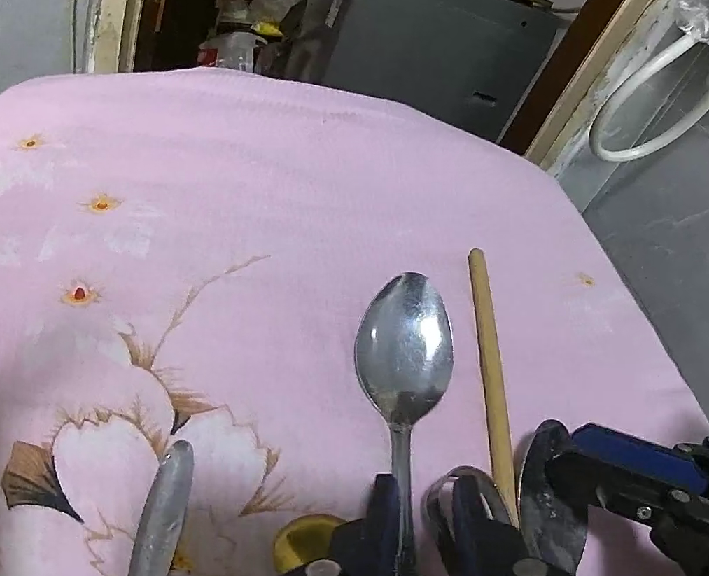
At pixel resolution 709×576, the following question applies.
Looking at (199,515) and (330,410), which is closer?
(199,515)

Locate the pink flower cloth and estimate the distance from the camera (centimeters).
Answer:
(222, 185), 19.1 centimeters

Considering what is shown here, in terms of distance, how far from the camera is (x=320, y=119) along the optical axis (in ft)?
0.830

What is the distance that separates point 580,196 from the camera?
713mm

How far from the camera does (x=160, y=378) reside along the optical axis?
0.126 m

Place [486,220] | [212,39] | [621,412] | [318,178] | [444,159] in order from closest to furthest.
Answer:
[621,412] → [318,178] → [486,220] → [444,159] → [212,39]

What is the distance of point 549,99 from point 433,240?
61.8 centimetres

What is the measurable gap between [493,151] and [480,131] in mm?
805

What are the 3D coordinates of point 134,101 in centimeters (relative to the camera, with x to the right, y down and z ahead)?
(-13.3, -11.7, 21.6)

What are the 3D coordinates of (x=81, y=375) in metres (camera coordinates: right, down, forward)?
(-0.090, 0.022, 0.118)

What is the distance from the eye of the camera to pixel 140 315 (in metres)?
0.139

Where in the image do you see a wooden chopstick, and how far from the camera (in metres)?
(491, 367), 0.165 metres

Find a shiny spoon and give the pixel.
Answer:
(405, 353)

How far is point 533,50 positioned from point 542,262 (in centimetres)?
90.8

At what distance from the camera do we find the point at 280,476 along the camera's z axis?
0.378 feet

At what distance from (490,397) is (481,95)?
0.984 m

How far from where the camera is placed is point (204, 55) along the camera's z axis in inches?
46.53

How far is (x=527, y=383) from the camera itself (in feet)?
0.550

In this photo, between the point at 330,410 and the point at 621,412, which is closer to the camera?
the point at 330,410

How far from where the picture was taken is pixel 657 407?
183mm
